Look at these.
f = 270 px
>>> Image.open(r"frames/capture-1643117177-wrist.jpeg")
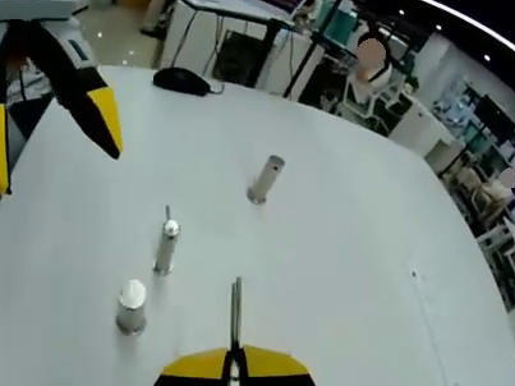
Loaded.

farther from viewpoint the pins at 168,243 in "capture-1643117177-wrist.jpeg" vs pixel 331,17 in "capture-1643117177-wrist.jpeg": pixel 331,17 in "capture-1643117177-wrist.jpeg"
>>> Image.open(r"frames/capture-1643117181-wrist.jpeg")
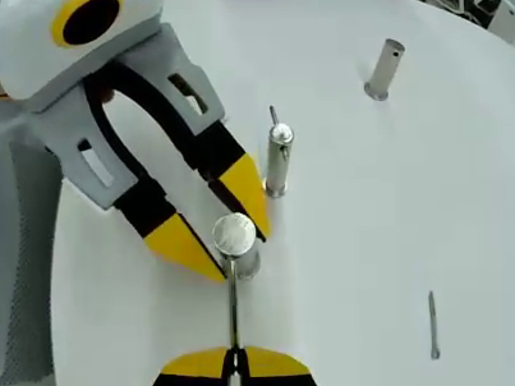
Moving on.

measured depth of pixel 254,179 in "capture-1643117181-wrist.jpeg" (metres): 0.14
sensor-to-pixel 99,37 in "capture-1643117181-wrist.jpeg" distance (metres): 0.08
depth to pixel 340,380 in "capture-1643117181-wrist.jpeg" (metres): 0.14
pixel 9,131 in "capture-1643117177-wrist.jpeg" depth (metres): 0.23
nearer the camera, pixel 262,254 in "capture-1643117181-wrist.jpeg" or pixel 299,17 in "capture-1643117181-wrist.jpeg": pixel 262,254 in "capture-1643117181-wrist.jpeg"
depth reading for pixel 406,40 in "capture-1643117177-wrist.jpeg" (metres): 4.56
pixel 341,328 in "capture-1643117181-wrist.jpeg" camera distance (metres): 0.15
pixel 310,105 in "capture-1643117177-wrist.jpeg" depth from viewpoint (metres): 2.38
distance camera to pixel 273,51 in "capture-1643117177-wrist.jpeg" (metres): 1.94
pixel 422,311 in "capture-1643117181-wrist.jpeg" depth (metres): 0.16
